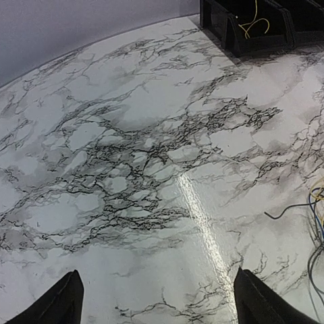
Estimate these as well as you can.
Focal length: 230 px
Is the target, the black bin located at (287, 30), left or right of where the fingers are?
right
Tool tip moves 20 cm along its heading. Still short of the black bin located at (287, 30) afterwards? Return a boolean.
true
